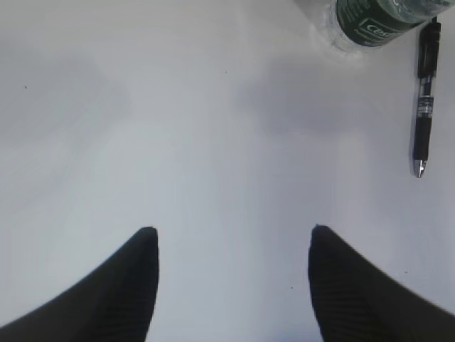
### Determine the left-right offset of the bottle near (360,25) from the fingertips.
Right: 9.6 cm

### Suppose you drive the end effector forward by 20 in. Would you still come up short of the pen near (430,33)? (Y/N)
N

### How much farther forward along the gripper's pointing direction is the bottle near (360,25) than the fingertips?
18.1 cm

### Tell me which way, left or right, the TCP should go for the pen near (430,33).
Right

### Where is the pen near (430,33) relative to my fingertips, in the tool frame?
Right: 17.7 cm, then up: 6.5 cm, then forward: 23.3 cm

